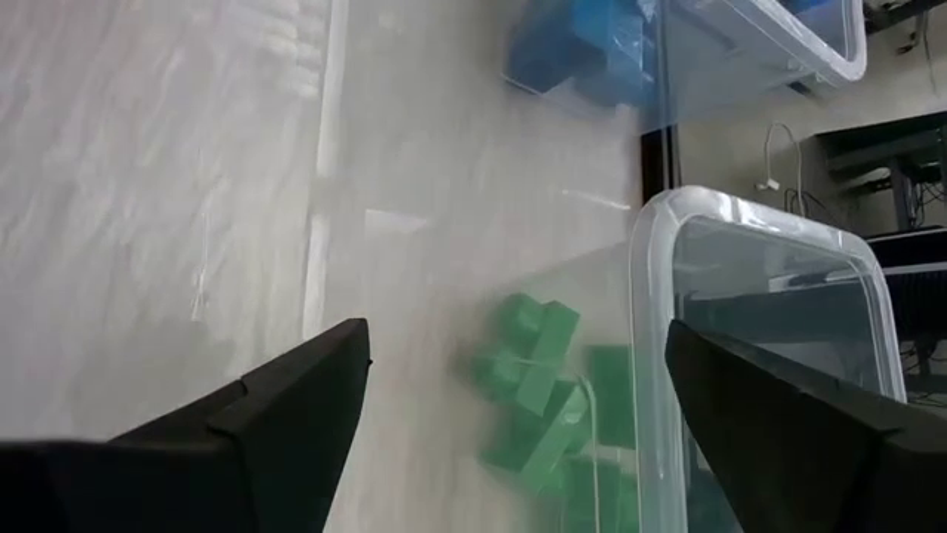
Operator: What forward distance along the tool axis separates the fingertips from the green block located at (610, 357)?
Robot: 7.8 inches
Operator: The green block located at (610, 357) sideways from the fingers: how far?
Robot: 3.5 inches to the right
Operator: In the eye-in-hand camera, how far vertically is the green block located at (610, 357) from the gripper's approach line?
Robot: 4.7 inches down
